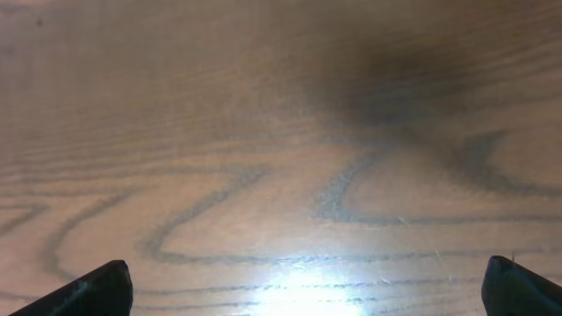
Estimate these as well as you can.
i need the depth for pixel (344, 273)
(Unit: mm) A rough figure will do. about 236 millimetres
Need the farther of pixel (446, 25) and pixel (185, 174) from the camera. pixel (185, 174)
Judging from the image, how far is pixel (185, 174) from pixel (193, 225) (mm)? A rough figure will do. about 38 millimetres
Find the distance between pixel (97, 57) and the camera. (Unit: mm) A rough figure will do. about 307 millimetres
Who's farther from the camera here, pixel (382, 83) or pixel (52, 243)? pixel (52, 243)
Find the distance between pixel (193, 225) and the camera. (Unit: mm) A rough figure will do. about 270 millimetres
